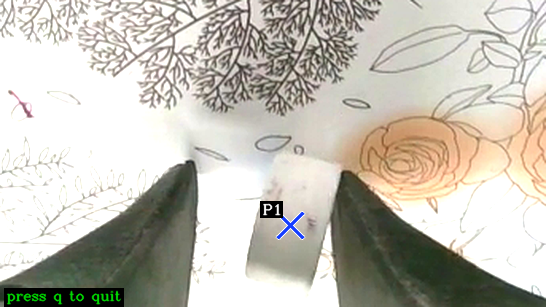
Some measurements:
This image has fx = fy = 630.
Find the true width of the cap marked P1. To grasp the cap marked P1, the gripper must open about 15 millimeters.
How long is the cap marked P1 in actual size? The estimate for the length of the cap marked P1 is 29 millimeters.
